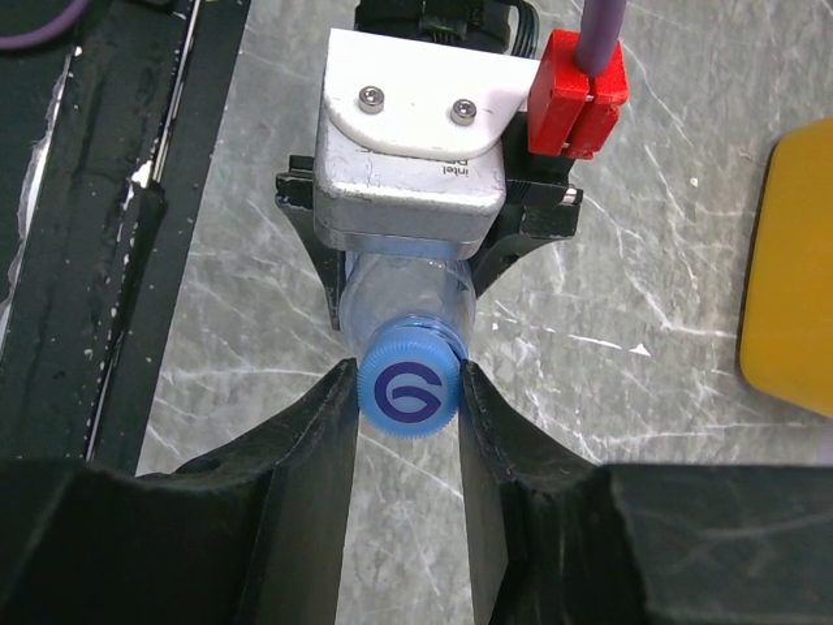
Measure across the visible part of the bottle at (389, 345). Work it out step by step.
True size ~ 3.7 cm
Endpoints: (347, 342), (467, 351)
Apparent size = sqrt((467 - 347)**2 + (351 - 342)**2) = 120 px
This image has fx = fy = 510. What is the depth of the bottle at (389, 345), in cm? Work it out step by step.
Depth = focal length * true size / apparent size = 510 * 3.7 / 120 = 15.7 cm
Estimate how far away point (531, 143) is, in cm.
10.8
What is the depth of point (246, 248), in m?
0.386
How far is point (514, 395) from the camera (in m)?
0.465
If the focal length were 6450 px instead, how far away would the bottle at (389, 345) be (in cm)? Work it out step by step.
Depth = focal length * true size / apparent size = 6450 * 3.7 / 120 = 198.9 cm
